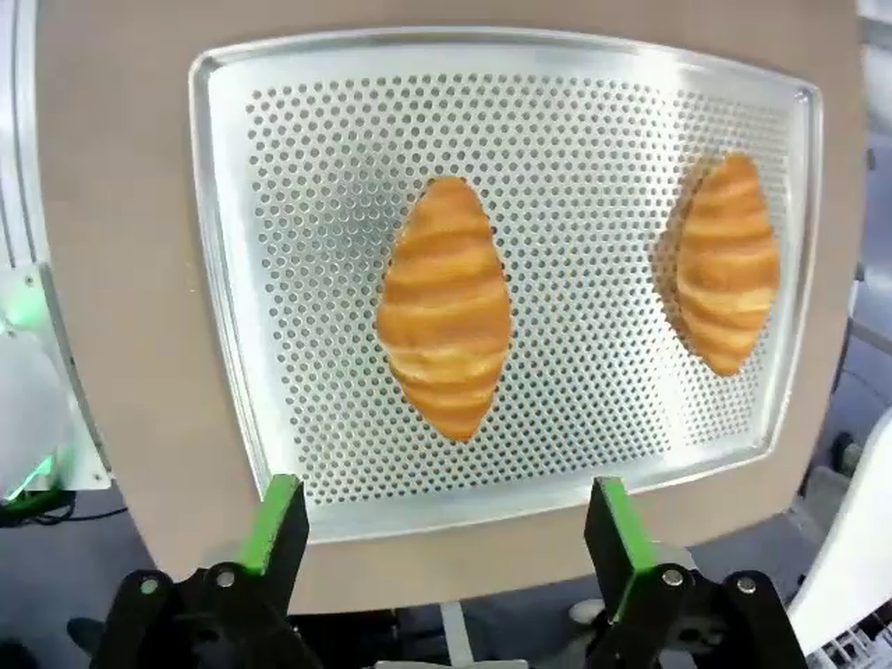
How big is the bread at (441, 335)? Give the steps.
True span ≈ 12.2 cm
Edges: (426, 416), (470, 189)
Span in pixels = √((470 - 426)² + (416 - 189)²) = 231 px
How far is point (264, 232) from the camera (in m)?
0.254
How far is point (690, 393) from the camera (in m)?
0.340
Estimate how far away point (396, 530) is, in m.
0.327
